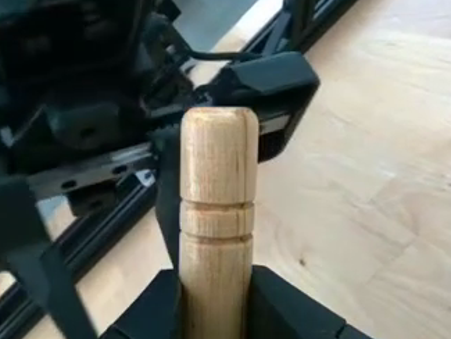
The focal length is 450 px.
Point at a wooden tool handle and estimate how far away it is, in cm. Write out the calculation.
Pixel: (219, 129)
Opposite edges: (180, 279), (248, 280)
Size in the image = sqrt((248 - 180)^2 + (280 - 279)^2) = 68 px
Physical size: about 1.4 cm
Depth = focal length * physical size / size in the image = 450 * 1.4 / 68 = 9.3 cm
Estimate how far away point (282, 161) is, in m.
0.38
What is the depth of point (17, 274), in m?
0.14
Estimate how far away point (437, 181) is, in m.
0.27
